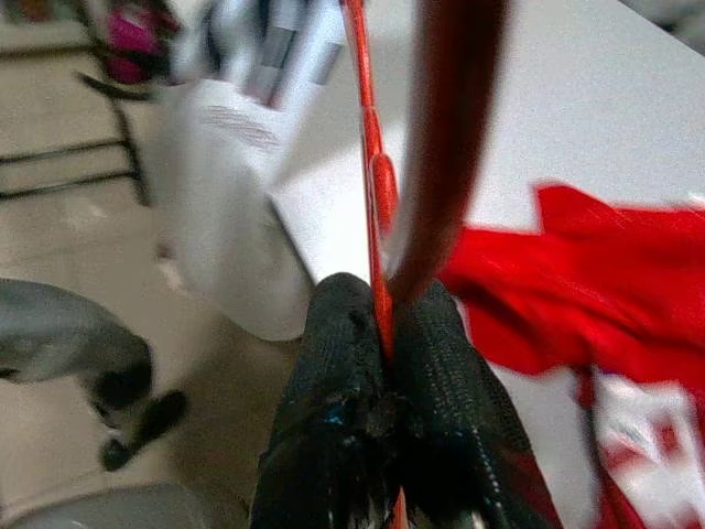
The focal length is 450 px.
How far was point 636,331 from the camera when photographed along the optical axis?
0.844 ft

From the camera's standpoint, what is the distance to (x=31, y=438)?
0.881m

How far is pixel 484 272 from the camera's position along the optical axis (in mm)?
288

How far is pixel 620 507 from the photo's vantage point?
8.93 inches

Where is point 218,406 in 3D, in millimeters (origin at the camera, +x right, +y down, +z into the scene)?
(-275, 295, 894)

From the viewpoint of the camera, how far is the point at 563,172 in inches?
16.63

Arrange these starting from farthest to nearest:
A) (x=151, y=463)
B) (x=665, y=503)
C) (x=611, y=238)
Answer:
(x=151, y=463), (x=611, y=238), (x=665, y=503)

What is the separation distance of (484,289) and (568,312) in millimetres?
52

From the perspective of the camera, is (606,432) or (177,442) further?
(177,442)

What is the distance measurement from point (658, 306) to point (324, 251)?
0.709 ft

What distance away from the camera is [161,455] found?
0.834 meters

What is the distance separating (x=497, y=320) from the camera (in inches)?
11.39

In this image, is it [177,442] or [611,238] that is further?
[177,442]

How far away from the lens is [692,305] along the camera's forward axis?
254mm

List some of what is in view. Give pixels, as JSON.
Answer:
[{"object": "red hanger", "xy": [372, 166]}]

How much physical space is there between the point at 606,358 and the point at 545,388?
48mm

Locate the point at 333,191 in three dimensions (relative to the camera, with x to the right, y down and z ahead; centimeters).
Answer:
(-1.7, -5.8, 36.4)

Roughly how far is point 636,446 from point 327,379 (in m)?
0.236
